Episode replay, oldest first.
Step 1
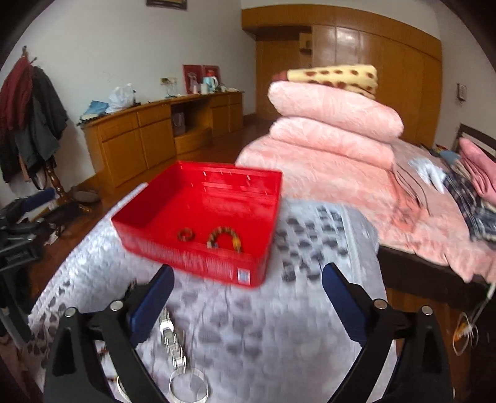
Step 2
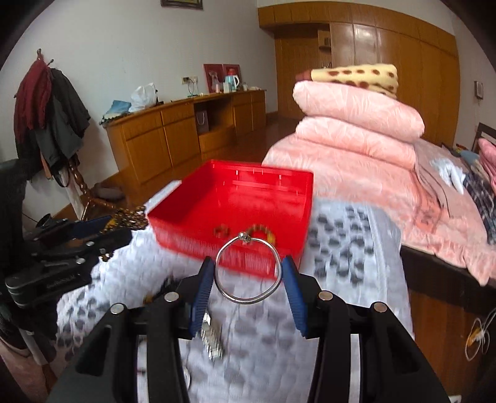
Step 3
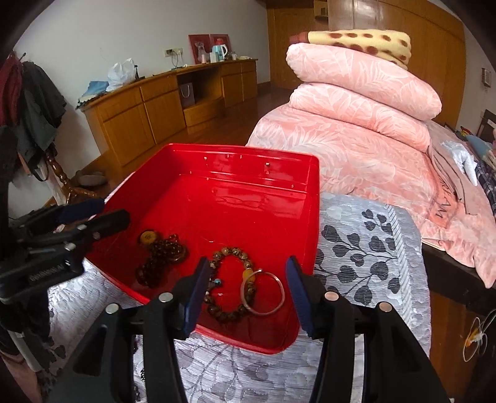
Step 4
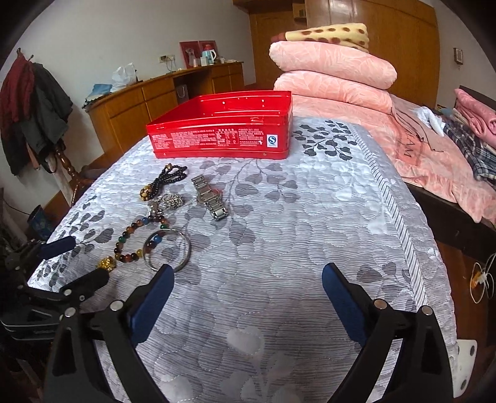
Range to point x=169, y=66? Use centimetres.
171.5 centimeters.
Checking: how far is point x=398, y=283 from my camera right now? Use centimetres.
Somewhere near 12.0 centimeters.
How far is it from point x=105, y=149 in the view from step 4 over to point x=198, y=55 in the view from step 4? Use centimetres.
Just about 186.0 centimeters.
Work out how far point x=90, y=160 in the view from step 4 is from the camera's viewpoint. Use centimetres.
Maybe 139.0 centimeters.
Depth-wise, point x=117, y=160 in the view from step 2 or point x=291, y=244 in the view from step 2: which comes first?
Point x=291, y=244 in the view from step 2, I think.
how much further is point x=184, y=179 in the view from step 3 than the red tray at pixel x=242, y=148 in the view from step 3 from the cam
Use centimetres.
The gap is 6.3 centimeters.
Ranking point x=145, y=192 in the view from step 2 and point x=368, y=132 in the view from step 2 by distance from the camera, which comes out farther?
Point x=145, y=192 in the view from step 2, it's more distant.
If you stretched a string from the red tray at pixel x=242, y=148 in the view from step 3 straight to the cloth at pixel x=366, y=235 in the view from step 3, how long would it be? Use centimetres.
Approximately 21.4 centimeters.
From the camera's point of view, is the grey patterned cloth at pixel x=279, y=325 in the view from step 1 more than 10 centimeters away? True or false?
True.
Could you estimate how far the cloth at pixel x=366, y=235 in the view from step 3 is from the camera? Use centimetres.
Somewhere near 22.2 centimeters.
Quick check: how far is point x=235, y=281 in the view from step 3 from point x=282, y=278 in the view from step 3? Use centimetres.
My estimate is 5.0 centimeters.
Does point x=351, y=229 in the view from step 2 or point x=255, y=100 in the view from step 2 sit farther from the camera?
It would be point x=255, y=100 in the view from step 2.
